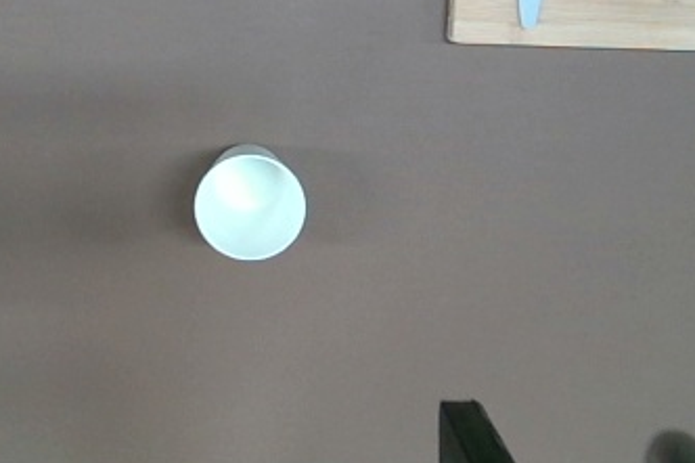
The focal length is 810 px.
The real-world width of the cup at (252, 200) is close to 0.076 meters.
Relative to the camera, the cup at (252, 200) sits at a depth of 0.573 meters.
